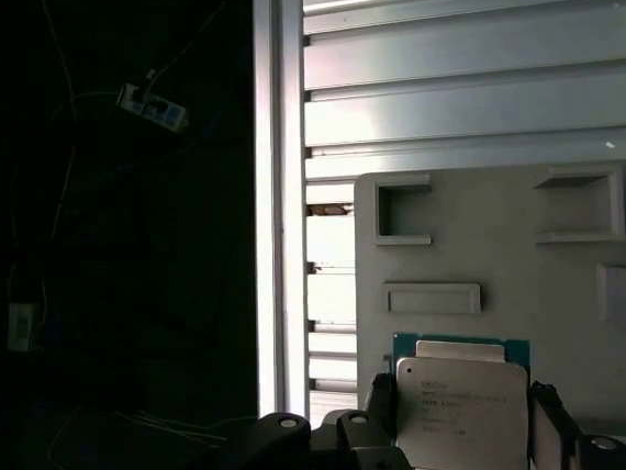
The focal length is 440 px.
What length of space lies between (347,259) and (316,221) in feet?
0.111

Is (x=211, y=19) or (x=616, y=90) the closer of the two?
(x=616, y=90)

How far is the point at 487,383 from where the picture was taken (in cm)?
14.7

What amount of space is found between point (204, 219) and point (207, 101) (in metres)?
0.322

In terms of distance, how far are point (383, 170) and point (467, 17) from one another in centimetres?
11.2

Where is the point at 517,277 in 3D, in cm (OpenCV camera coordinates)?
(12.3, 2.5, 26.1)

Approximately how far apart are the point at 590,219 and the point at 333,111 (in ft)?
0.558

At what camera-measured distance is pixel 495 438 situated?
144mm

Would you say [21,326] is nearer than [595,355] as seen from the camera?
No

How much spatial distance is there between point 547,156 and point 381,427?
0.219 metres

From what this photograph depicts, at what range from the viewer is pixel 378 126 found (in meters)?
0.291

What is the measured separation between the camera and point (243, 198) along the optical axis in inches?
45.16

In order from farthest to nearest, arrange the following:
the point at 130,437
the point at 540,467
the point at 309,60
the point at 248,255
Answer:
1. the point at 130,437
2. the point at 248,255
3. the point at 309,60
4. the point at 540,467

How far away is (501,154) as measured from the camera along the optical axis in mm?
272

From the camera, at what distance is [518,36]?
0.271 meters

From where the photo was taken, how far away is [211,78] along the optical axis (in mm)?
1180

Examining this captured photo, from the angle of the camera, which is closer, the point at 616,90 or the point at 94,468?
the point at 616,90

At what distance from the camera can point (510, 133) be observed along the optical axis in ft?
0.887

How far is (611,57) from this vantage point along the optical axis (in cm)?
25.8

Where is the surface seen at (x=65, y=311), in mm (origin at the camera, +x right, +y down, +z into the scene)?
(-733, 226, 1269)

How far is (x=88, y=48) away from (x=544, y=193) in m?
1.404

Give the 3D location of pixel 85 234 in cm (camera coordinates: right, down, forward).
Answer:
(-66.8, -0.2, 125.9)

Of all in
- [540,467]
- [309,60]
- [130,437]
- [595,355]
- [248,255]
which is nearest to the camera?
[540,467]
